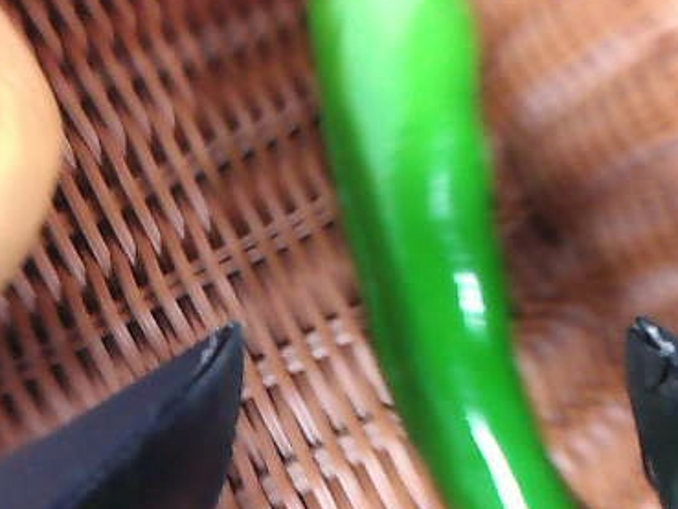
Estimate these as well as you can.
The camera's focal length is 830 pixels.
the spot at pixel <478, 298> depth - 14.4 cm
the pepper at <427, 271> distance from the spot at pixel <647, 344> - 3.9 cm
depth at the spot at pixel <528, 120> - 16.2 cm
